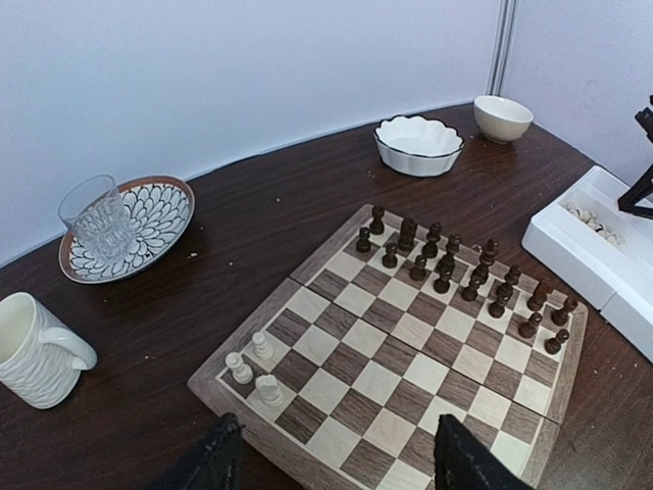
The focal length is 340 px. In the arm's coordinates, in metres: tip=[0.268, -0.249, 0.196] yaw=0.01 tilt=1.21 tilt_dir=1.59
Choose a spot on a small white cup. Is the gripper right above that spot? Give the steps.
Small white cup: pixel (44, 356)
Spot straight below the gripper: below the picture
Offset right in the picture ≈ -0.280 m
Offset up in the picture ≈ 0.068 m
Picture right, in the arm's axes = (cos(yaw), sin(yaw)) = (cos(0.01), sin(0.01)) = (1.000, 0.010)
Picture up, in the arm's axes = (-sin(yaw), cos(yaw)) = (-0.010, 1.000)
Move = offset right × picture right + offset up × picture up = -0.280 × (1.000, 0.010) + 0.068 × (-0.010, 1.000) = (-0.281, 0.065) m
Goal = tip + move = (0.268, -0.249) + (-0.281, 0.065) = (-0.013, -0.184) m
Distance to move = √((-0.281)² + 0.065²) = 0.288 m
Lined up (within 0.02 m)? 0.288 ≥ 0.02, so no
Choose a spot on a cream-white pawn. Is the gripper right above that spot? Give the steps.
Cream-white pawn: pixel (241, 372)
Spot straight below the gripper: below the picture
Offset right in the picture ≈ -0.081 m
Offset up in the picture ≈ 0.087 m
Picture right, in the arm's axes = (cos(yaw), sin(yaw)) = (cos(0.01), sin(0.01)) = (1.000, 0.010)
Picture up, in the arm's axes = (-sin(yaw), cos(yaw)) = (-0.010, 1.000)
Move = offset right × picture right + offset up × picture up = -0.081 × (1.000, 0.010) + 0.087 × (-0.010, 1.000) = (-0.082, 0.086) m
Goal = tip + move = (0.268, -0.249) + (-0.082, 0.086) = (0.186, -0.163) m
Distance to move = √((-0.082)² + 0.086²) = 0.119 m
Lined up (within 0.02 m)? 0.119 ≥ 0.02, so no
